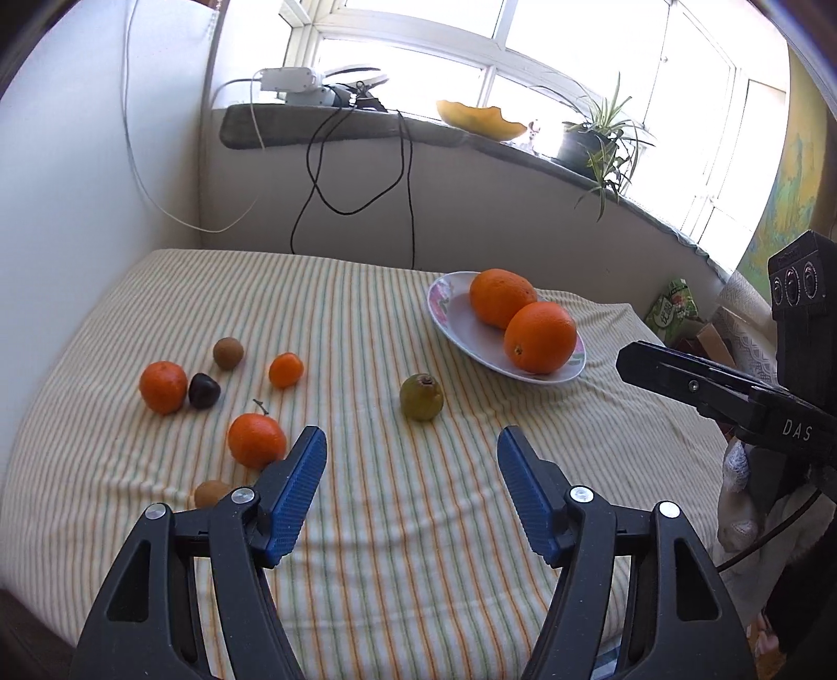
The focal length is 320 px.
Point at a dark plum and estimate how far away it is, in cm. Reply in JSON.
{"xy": [203, 389], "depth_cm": 19.1}
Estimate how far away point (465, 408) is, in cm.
25.5
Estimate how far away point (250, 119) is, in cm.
37.8
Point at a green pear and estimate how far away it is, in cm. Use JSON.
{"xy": [422, 397], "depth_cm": 22.4}
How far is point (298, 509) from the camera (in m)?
0.077
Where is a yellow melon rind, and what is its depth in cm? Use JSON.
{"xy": [478, 118], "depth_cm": 44.0}
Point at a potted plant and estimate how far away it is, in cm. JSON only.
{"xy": [596, 136], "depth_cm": 44.1}
